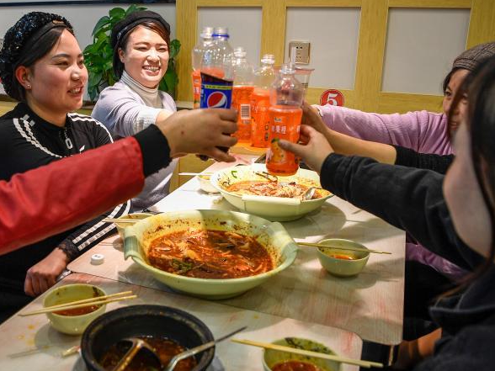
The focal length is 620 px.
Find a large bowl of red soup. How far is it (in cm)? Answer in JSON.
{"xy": [210, 250], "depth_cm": 127.4}
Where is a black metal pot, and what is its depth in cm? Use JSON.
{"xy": [152, 328], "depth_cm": 94.3}
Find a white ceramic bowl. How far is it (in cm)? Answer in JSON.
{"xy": [214, 223], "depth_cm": 137.1}
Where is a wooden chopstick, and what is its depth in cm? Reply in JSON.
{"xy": [307, 352], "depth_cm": 91.6}
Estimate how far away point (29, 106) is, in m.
1.71
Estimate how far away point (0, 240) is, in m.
0.97
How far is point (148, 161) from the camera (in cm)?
105.8
